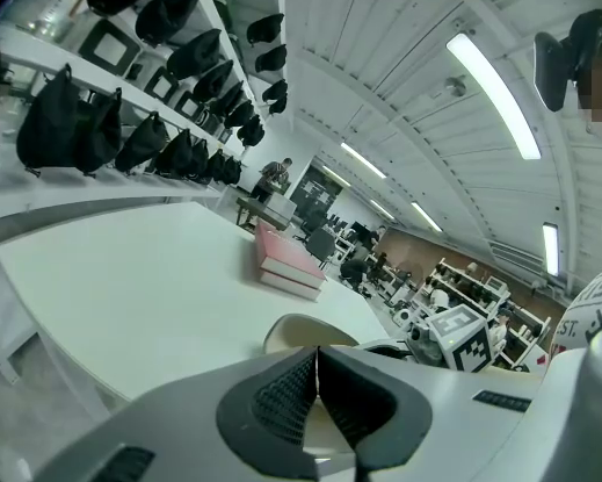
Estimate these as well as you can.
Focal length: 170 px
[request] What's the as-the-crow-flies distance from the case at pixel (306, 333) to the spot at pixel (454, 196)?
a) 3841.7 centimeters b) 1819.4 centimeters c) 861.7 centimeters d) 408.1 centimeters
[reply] d) 408.1 centimeters
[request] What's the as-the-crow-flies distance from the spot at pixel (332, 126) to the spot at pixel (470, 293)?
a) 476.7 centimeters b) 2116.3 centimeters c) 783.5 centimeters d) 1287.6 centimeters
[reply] a) 476.7 centimeters
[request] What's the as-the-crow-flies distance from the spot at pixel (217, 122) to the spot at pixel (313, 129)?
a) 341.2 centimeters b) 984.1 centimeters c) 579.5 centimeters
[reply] a) 341.2 centimeters
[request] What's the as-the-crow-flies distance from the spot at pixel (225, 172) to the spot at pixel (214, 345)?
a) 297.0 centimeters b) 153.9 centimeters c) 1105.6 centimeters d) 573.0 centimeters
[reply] b) 153.9 centimeters
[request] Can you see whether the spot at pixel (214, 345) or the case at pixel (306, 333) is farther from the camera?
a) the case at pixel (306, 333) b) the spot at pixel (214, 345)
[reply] a) the case at pixel (306, 333)
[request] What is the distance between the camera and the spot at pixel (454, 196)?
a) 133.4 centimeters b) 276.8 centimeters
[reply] b) 276.8 centimeters
